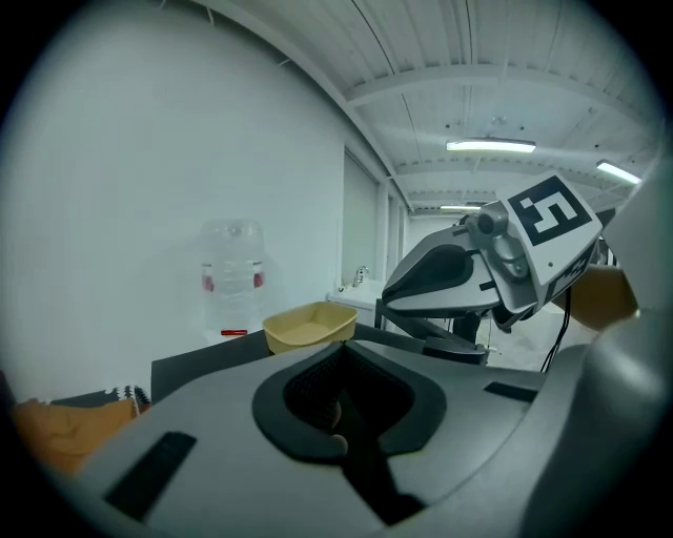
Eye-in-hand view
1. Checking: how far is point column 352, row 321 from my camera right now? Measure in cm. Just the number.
26.9
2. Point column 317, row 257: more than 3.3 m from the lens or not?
No.
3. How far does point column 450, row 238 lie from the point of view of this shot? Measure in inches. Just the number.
5.7
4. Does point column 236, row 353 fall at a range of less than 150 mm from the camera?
No.
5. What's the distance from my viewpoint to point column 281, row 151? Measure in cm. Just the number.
88.9
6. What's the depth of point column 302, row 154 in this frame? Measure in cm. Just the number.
105.0
